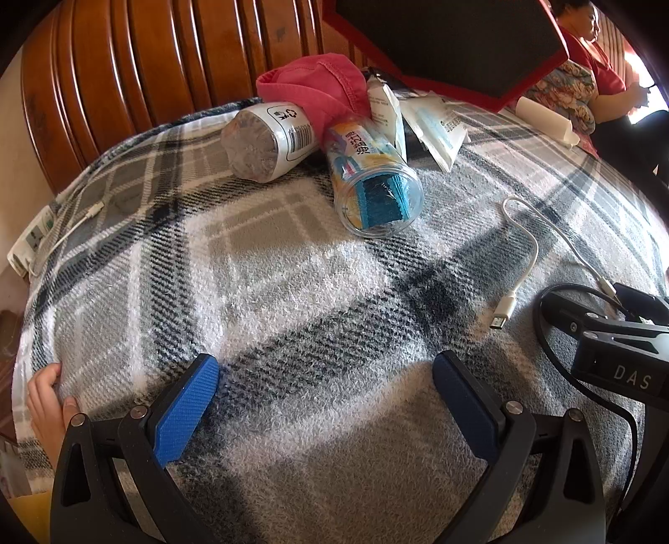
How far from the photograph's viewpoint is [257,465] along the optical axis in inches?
3.32

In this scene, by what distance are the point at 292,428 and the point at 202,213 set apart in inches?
6.43

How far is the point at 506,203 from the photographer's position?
0.620 feet

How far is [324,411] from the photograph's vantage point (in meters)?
0.10

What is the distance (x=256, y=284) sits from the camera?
0.14 m

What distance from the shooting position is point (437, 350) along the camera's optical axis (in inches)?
4.50

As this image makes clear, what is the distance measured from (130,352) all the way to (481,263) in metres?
0.22

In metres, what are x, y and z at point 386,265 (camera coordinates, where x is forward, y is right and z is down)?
(0.144, 0.033, -0.008)

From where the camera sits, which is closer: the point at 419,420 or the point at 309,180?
the point at 419,420

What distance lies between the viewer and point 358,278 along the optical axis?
0.14m

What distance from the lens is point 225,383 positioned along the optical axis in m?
0.11

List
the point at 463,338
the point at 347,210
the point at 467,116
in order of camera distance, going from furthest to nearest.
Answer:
the point at 467,116 > the point at 347,210 > the point at 463,338

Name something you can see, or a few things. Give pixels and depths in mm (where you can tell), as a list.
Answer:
- seated person (602, 75)
- plaid blanket (292, 272): 141 mm
- clear jar (371, 184)
- wooden headboard (146, 62)
- power strip (33, 238)
- white-labelled bottle (267, 142)

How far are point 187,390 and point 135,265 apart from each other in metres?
0.12

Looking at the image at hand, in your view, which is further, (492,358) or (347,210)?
(347,210)

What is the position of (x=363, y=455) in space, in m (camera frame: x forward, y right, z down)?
(0.086, 0.014, 0.072)

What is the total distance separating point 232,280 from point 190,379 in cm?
6.6

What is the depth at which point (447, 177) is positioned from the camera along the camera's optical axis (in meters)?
0.21
